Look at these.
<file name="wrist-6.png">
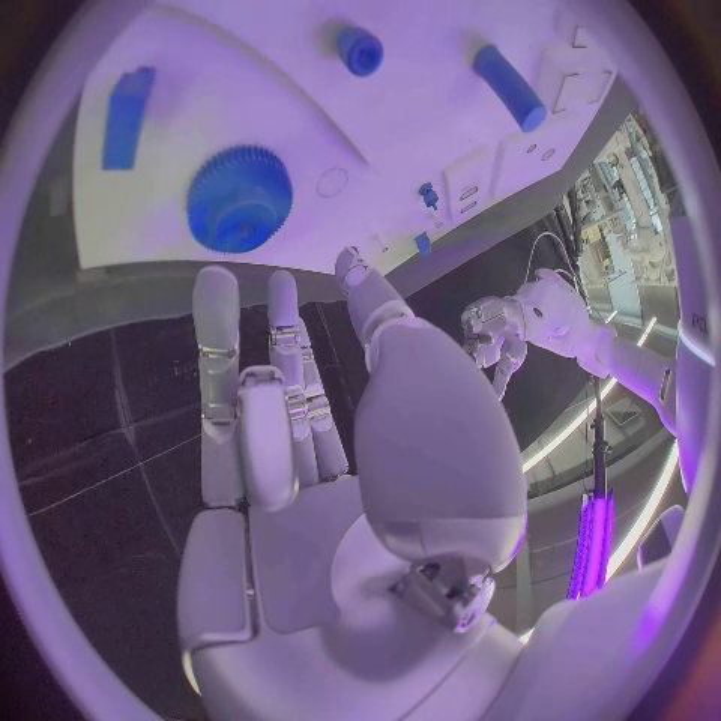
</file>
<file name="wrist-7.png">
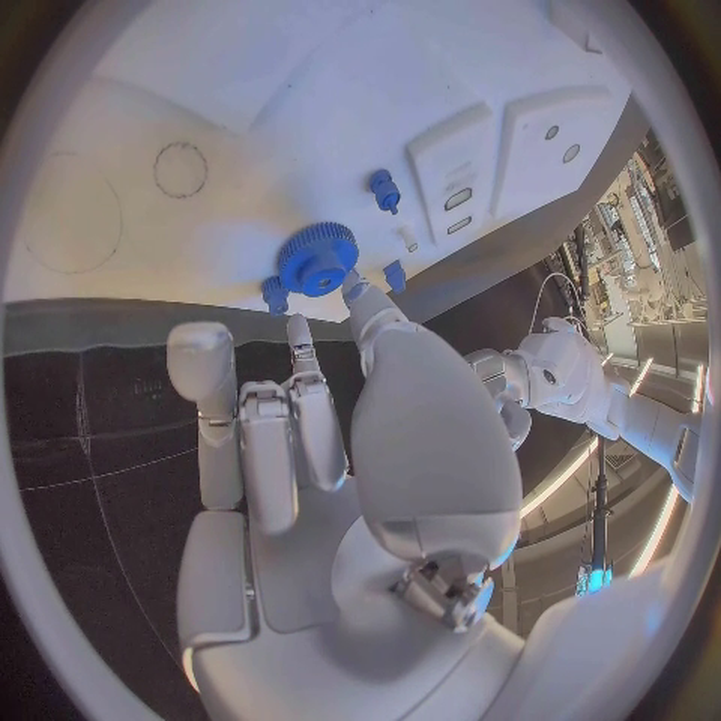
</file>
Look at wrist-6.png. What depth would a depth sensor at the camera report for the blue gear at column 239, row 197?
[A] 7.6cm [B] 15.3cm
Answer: A
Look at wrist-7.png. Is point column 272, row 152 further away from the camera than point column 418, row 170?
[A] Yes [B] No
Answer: B
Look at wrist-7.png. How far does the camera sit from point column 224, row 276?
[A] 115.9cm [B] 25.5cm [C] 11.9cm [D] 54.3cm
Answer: C
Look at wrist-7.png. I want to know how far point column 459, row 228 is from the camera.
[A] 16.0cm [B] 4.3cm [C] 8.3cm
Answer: A
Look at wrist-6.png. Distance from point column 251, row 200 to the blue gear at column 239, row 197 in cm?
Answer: 0.6cm.
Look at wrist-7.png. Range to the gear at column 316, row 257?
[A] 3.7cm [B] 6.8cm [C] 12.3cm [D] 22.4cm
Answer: C
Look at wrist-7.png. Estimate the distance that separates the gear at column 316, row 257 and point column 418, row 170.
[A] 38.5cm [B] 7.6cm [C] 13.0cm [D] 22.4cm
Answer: B
